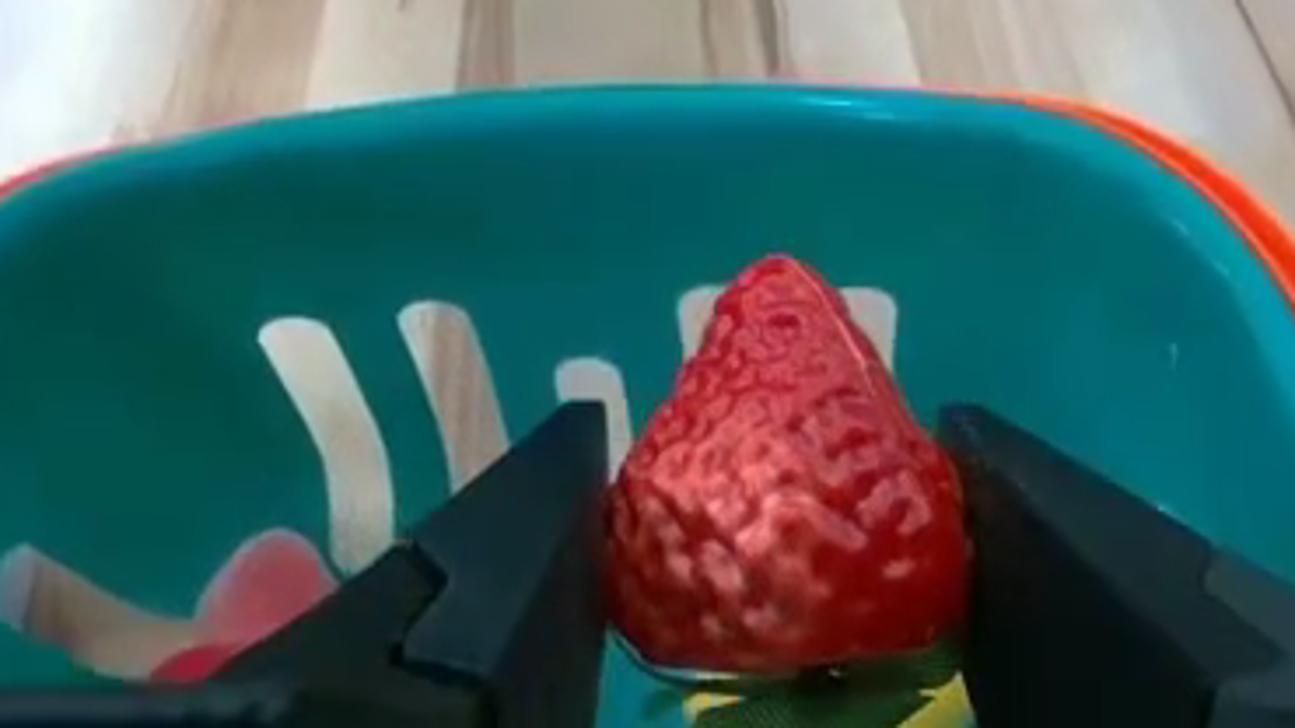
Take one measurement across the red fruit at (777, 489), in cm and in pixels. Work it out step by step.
Physical span ≈ 3.5 cm
Endpoints: (750, 269), (800, 668)
Apparent span = √((800 - 750)² + (668 - 269)²) = 402 px
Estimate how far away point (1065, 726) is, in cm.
7.4
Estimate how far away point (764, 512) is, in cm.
8.7
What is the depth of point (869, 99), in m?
0.180
